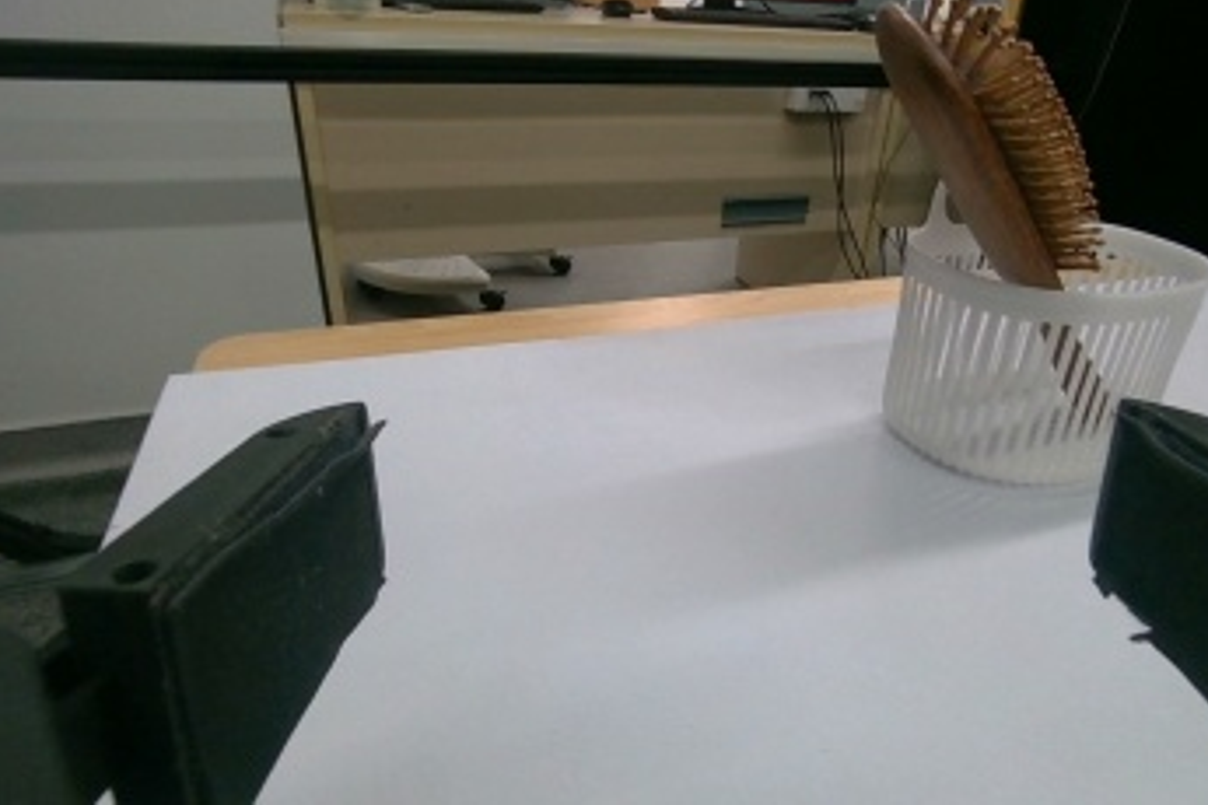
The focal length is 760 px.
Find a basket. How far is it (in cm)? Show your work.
Position in the image: (1020, 358)
Edges: (897, 327), (1167, 371)
Size in the image = √((1167 - 897)² + (371 - 327)²) = 274 px
Physical size ≈ 11.4 cm
Depth = focal length · physical size / size in the image = 760 · 11.4 / 274 = 31.6 cm
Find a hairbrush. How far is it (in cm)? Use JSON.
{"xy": [968, 75], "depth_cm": 24.6}
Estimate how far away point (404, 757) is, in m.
0.204
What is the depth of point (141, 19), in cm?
109.4
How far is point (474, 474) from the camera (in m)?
0.322
